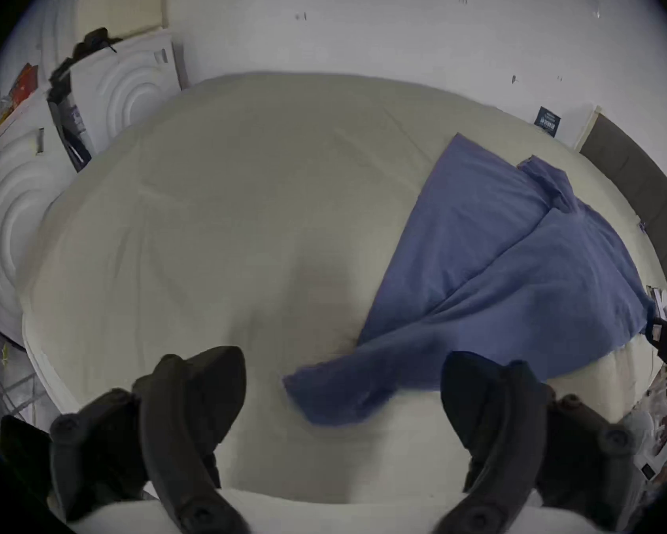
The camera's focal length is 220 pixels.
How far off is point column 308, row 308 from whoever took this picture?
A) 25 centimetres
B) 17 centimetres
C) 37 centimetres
B)

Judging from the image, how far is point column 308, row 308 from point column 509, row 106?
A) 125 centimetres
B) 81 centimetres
A)

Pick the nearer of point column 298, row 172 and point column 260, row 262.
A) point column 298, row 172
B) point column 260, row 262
B)

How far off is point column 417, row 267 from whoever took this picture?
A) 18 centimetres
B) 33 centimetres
A)

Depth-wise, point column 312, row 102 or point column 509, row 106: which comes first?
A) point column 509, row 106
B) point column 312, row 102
B)

